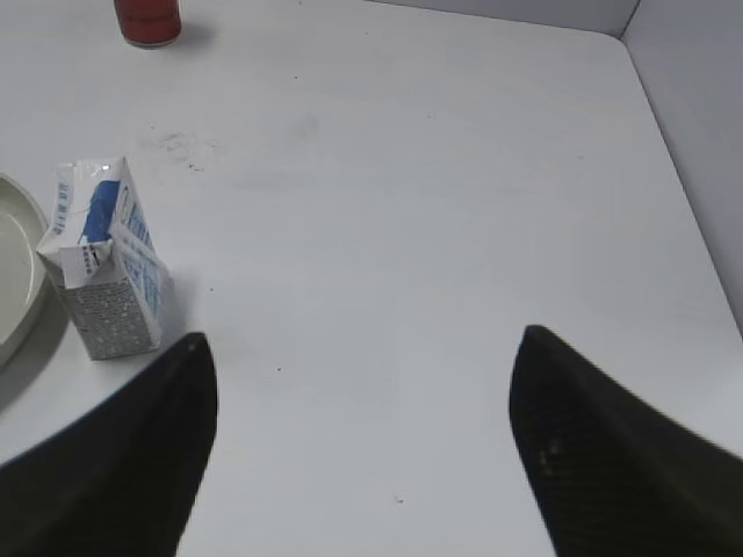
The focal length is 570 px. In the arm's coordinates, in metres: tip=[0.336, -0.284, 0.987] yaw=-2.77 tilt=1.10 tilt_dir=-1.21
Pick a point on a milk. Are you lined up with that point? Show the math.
Milk: pixel (101, 268)
Spot straight below the gripper: below the picture
Offset right in the picture: about -0.130 m
Offset up in the picture: about 0.124 m
Picture right, in the arm's axes = (cos(yaw), sin(yaw)) = (cos(-2.77), sin(-2.77)) = (-0.932, -0.363)
Picture up, in the arm's axes = (-sin(yaw), cos(yaw)) = (0.363, -0.932)
Move = offset right * picture right + offset up * picture up = -0.130 * (-0.932, -0.363) + 0.124 * (0.363, -0.932) = (0.166, -0.068) m
Target = tip + move = (0.336, -0.284) + (0.166, -0.068) = (0.502, -0.352) m
Length of the move = sqrt(0.166^2 + (-0.068)^2) = 0.179 m
Lined up (within 0.02 m)? 0.179 >= 0.02, so no
